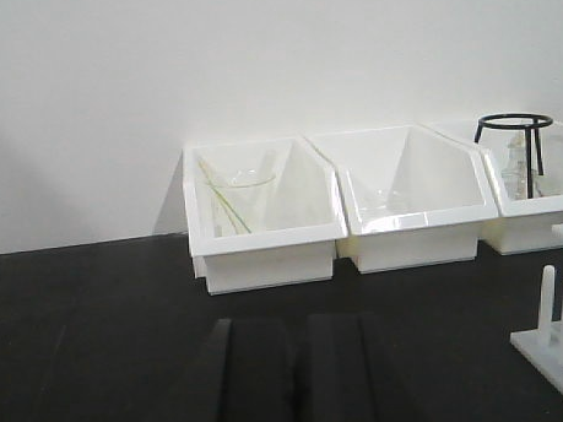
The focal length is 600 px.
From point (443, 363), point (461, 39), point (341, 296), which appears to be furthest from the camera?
point (461, 39)

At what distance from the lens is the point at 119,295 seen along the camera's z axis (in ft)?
2.077

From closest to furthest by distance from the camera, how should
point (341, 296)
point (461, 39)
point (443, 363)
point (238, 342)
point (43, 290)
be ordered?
point (238, 342) → point (443, 363) → point (341, 296) → point (43, 290) → point (461, 39)

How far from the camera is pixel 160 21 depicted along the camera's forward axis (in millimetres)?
731

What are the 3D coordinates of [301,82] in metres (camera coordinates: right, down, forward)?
(0.026, -0.166, 0.780)

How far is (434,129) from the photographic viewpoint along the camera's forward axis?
781mm

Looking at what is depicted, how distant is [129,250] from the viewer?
757 millimetres

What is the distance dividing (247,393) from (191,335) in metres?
0.464

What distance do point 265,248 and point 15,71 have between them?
386 millimetres

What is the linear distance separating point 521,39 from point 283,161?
361 mm

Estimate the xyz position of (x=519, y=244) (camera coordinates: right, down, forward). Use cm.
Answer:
(25.9, 3.7, 65.6)

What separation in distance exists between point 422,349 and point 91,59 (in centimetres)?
51.1

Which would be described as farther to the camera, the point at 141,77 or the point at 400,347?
the point at 141,77

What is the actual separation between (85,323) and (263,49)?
0.394m

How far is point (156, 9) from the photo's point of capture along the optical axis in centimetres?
72.6

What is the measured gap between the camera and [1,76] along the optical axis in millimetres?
722

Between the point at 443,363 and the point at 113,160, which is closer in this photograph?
the point at 443,363

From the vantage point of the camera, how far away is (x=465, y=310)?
1.796 ft

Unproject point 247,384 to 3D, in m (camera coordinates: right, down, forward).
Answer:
(-0.005, 0.027, 0.094)

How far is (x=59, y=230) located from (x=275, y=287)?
1.080ft

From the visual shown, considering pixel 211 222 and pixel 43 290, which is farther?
pixel 43 290

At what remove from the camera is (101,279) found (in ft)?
2.220

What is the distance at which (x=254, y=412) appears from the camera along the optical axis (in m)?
0.087
